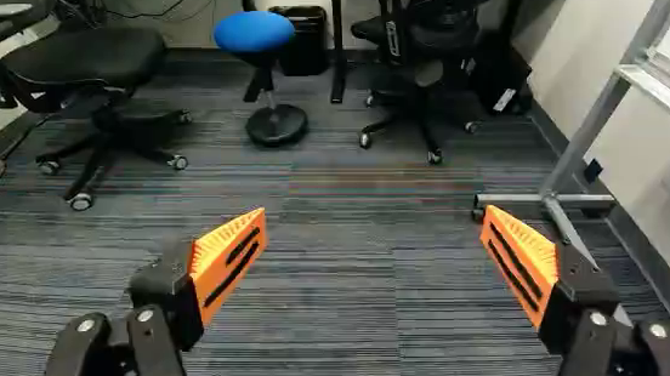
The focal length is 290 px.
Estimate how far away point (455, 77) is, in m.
2.065
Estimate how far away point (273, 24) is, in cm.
114.3
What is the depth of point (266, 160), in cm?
139.5
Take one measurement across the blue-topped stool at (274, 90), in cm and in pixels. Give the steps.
True span ~ 59.1 cm
Edge pixels: (247, 12), (292, 140)
Apparent span = sqrt((292 - 247)**2 + (140 - 12)**2) = 136 px
